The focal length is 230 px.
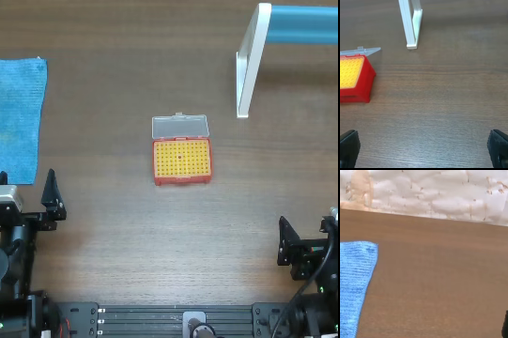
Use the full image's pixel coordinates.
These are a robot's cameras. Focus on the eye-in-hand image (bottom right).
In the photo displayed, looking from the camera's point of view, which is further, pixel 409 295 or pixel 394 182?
pixel 394 182

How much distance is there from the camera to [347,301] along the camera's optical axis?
325 millimetres

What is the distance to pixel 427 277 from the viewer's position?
40.8cm

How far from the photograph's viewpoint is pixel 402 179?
1.899ft

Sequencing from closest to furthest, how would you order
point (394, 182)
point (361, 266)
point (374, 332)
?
point (374, 332) < point (361, 266) < point (394, 182)

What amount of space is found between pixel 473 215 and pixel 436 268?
0.889 ft

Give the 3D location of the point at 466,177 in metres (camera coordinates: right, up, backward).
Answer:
(0.108, 0.199, -0.589)

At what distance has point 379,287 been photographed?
36.7 cm

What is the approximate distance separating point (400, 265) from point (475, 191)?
320mm

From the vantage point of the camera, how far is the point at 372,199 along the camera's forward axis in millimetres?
599

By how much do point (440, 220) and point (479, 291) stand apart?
0.275 m

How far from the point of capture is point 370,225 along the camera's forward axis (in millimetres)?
538

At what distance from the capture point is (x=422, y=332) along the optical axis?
30.9 cm

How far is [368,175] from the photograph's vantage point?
566 mm

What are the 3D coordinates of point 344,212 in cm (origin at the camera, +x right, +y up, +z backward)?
(-21.1, 11.0, -57.6)

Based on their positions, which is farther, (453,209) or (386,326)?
(453,209)

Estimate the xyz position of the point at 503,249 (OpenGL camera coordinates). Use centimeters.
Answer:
(18.2, 1.1, -54.0)

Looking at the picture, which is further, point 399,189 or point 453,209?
point 453,209

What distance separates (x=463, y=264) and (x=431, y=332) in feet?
0.621

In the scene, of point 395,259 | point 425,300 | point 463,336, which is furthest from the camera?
point 395,259

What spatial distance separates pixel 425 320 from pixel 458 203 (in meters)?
0.389

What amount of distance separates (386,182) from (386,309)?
1.213 feet

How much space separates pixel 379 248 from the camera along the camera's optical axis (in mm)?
462
